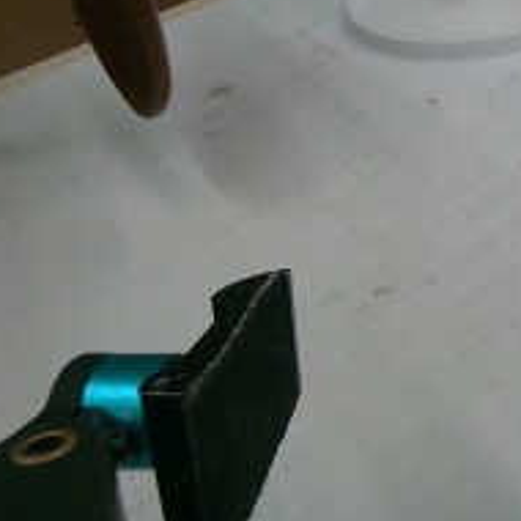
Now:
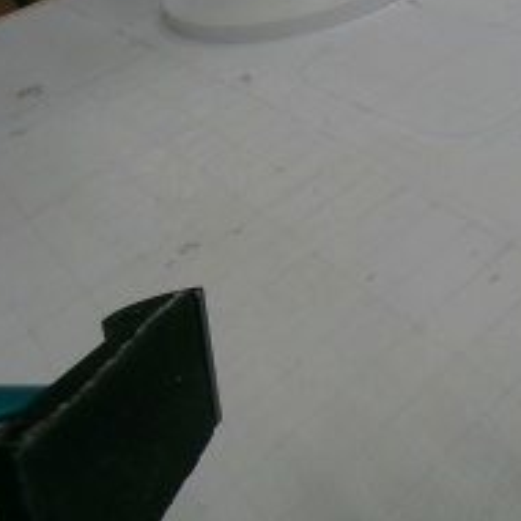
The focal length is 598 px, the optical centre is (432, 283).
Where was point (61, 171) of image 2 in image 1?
[254, 183]
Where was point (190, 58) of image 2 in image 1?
[374, 72]
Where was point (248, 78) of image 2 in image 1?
[434, 102]
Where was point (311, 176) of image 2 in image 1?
[506, 228]
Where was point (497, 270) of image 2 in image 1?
out of view
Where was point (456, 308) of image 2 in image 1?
out of view
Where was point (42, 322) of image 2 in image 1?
hidden
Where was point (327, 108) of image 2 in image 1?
[520, 148]
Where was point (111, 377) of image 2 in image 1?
on the gripper
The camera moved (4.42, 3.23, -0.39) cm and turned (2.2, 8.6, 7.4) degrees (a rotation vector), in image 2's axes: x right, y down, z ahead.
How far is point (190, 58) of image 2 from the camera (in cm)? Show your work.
Same point in image 1: (374, 72)
Lens distortion: small
Corrected for the turn = (374, 72) rotated by (-2.2, -8.6, -7.4) degrees = (257, 107)
Disparity in x = 257 - 190 = 67 px
Pixels from centre = 257 - 432 = -175 px
Depth = (focal length * move right - pixels from centre * move ahead) / disparity = (598 * 4.42 - (-175) * (-0.39)) / 67 = (2643.16 - 68.25) / 67 = 2574.91 / 67 = 38.4 cm
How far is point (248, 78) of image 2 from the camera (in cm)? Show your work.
Same point in image 1: (434, 102)
Lens distortion: small
Corrected for the turn = (434, 102) rotated by (-2.2, -8.6, -7.4) degrees = (322, 132)
Disparity in x = 322 - 248 = 74 px
Pixels from centre = 322 - 432 = -110 px
Depth = (focal length * move right - pixels from centre * move ahead) / disparity = (598 * 4.42 - (-110) * (-0.39)) / 74 = (2643.16 - 42.9) / 74 = 2600.26 / 74 = 35.1 cm
